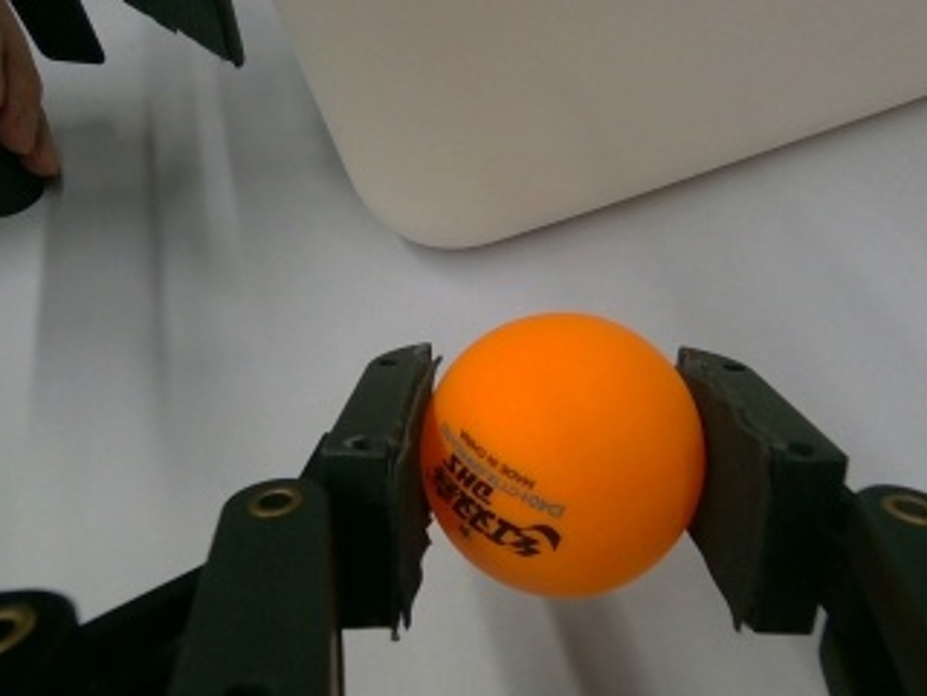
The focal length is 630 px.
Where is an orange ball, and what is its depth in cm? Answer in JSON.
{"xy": [563, 453], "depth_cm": 7.6}
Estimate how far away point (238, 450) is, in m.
0.168
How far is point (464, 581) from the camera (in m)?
0.143
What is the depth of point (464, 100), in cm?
14.5
